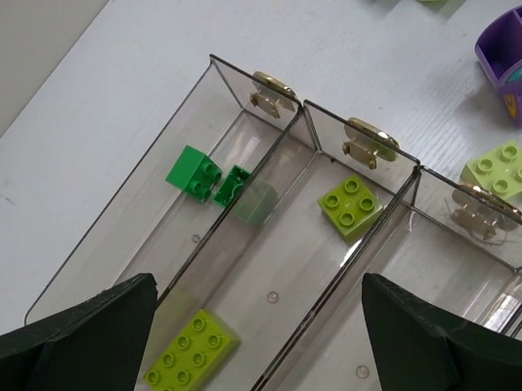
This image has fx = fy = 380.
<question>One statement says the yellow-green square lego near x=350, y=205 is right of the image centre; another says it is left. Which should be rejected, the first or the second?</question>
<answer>the second</answer>
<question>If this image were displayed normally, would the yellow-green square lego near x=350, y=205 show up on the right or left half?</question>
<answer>right</answer>
